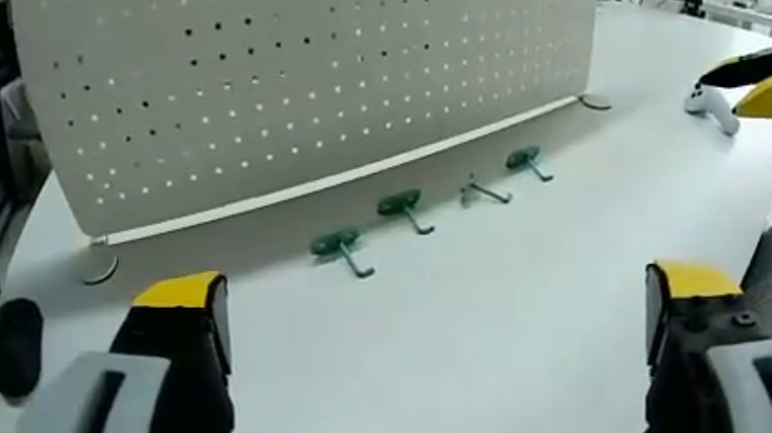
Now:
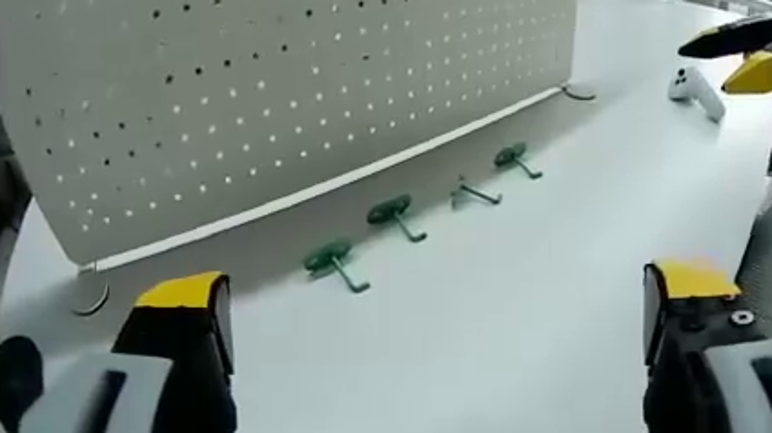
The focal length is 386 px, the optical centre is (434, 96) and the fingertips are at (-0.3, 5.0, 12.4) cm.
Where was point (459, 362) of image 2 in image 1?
[459, 352]
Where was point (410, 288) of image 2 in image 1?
[418, 279]
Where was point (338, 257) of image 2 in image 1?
[346, 244]
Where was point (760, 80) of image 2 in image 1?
[771, 104]
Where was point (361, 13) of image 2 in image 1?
[381, 12]
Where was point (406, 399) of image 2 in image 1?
[403, 385]
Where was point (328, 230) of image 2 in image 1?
[338, 218]
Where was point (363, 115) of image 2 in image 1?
[379, 110]
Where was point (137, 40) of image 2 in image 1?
[163, 25]
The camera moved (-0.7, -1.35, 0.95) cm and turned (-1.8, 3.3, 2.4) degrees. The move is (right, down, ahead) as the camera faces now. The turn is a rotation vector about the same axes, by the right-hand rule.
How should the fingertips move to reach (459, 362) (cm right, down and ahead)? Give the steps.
In image 1: (459, 352)
Lens distortion: too large to triangulate
Depth ≈ 20.2 cm
Right of the camera ≈ 1.6 cm
Down from the camera ≈ 16.9 cm
From the fingertips = (right, down, depth) − fingertips = (1.6, 16.9, 20.2) − (-0.3, 5.0, 12.4) = (1.9, 11.9, 7.8) cm
Between the fingers? no
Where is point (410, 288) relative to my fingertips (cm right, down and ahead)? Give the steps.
In image 1: (418, 279)
Lens distortion: too large to triangulate
Depth ≈ 26.4 cm
Right of the camera ≈ -1.8 cm
Down from the camera ≈ 14.4 cm
From the fingertips = (right, down, depth) − fingertips = (-1.8, 14.4, 26.4) − (-0.3, 5.0, 12.4) = (-1.5, 9.4, 14.0) cm
Between the fingers? no
